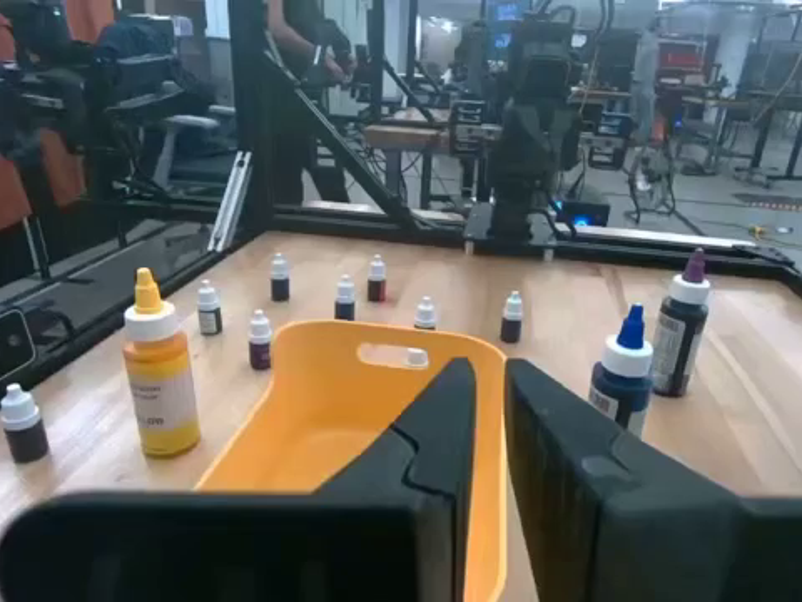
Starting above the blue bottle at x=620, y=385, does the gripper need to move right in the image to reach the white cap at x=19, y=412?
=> no
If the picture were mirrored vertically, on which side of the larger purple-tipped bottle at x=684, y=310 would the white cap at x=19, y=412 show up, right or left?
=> left
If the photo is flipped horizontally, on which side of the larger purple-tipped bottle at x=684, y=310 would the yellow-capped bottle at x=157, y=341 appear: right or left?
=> right
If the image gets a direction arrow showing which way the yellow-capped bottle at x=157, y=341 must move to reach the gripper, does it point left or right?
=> right
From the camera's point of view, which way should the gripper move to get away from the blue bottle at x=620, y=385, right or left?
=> left
